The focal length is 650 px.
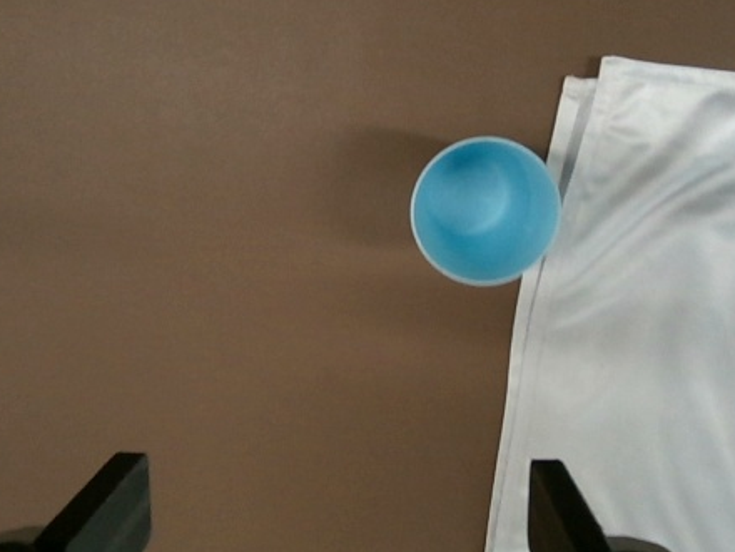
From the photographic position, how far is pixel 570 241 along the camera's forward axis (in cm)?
41.2

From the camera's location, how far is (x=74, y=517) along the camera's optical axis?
0.406 ft

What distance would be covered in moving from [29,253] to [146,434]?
0.145 metres

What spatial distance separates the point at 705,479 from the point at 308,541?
28.1 cm

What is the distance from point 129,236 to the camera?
1.395 feet

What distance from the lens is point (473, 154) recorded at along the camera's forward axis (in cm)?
38.7

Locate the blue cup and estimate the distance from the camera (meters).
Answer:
(485, 209), 0.409 meters

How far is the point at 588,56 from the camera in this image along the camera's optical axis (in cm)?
38.7

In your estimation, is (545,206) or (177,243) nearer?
(545,206)

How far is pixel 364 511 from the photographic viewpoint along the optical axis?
1.525 ft

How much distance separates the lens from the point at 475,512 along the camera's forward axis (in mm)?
462

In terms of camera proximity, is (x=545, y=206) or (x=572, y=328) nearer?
(x=545, y=206)

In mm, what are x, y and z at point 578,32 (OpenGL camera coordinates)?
(129, 148, -384)

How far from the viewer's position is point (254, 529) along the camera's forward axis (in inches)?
18.55

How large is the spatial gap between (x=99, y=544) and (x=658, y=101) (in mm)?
381

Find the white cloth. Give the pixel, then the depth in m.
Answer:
(727, 337), 0.422 m

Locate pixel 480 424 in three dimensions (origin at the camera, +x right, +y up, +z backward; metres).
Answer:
(0.077, -0.101, -0.446)

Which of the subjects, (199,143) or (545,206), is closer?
(545,206)
